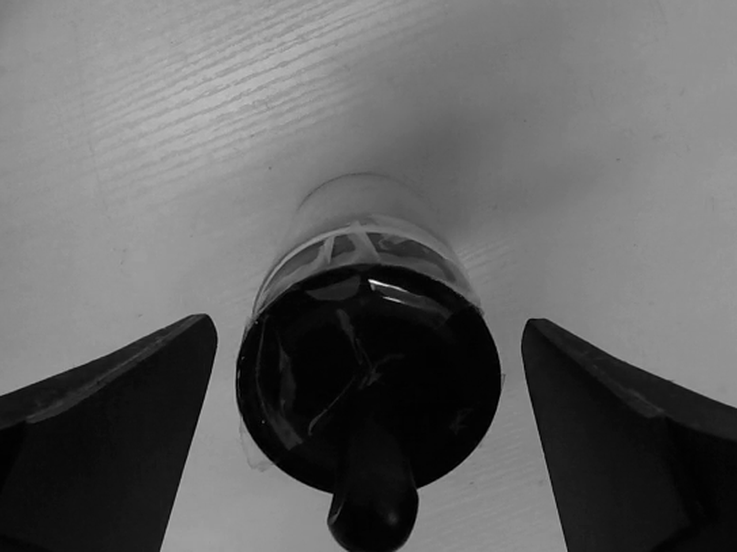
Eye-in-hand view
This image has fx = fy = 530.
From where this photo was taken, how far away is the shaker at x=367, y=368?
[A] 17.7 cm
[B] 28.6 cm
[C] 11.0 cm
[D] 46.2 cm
[C] 11.0 cm
